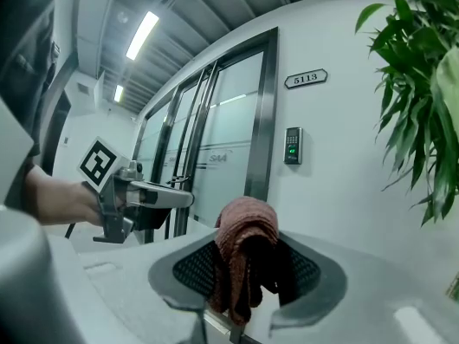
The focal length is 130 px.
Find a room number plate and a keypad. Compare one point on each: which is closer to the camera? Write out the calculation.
Room number plate: pixel (306, 77), depth: about 67.8 cm
Keypad: pixel (293, 146), depth: about 61.0 cm
Comparison: 61.0 < 67.8
Closer to the camera: keypad
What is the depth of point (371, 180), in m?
0.42
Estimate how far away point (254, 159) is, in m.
0.79
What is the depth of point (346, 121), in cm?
51.5
